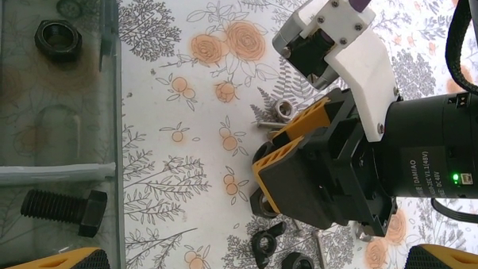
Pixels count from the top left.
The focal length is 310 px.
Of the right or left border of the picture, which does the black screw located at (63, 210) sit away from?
right
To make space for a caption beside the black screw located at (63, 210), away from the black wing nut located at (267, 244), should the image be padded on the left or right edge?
left
